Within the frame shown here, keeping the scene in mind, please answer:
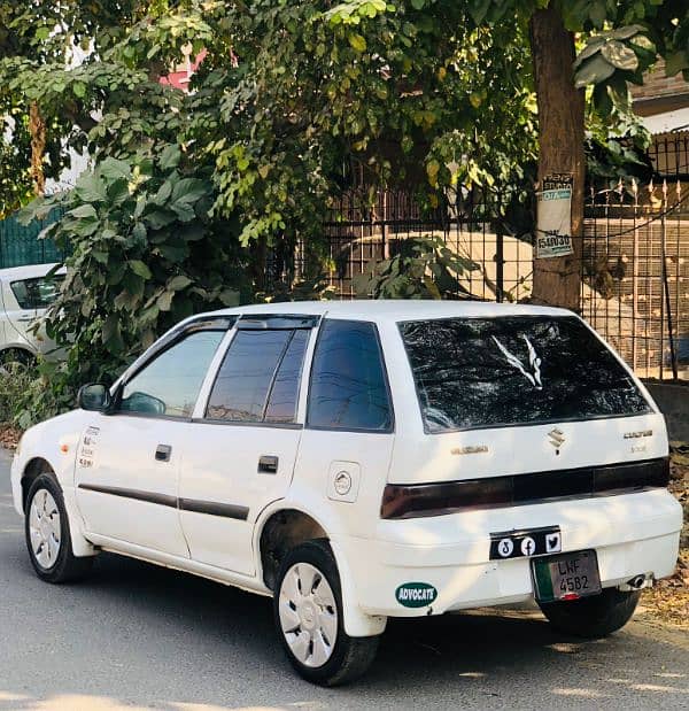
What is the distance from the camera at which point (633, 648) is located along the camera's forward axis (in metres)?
6.24

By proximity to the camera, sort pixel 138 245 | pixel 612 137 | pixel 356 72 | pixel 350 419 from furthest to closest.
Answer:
1. pixel 612 137
2. pixel 138 245
3. pixel 356 72
4. pixel 350 419

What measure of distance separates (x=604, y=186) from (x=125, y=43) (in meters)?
5.45

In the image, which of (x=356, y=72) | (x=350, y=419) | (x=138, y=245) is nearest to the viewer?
(x=350, y=419)

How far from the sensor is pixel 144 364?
724 centimetres

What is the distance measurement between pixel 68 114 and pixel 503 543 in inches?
402

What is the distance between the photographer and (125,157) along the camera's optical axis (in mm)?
12656

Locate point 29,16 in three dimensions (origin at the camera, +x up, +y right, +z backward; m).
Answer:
(3.67, -3.41, -14.07)

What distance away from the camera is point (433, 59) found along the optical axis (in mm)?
10094

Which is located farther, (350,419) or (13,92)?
(13,92)

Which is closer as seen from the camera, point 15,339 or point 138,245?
point 138,245

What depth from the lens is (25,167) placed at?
17547 mm

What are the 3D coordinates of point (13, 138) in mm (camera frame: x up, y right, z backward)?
(2934, -4479, -17578)

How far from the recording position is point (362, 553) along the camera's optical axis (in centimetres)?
532

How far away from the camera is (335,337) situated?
595cm

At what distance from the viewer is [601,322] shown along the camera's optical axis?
12.0 meters

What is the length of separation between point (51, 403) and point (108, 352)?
1.30 metres

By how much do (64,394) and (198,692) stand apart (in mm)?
7580

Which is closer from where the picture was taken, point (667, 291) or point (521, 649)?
point (521, 649)

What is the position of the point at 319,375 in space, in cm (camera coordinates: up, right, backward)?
(-9, -11, -591)

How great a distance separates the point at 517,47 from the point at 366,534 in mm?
7188

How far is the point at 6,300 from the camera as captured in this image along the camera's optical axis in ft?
52.1

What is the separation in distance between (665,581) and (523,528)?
243cm
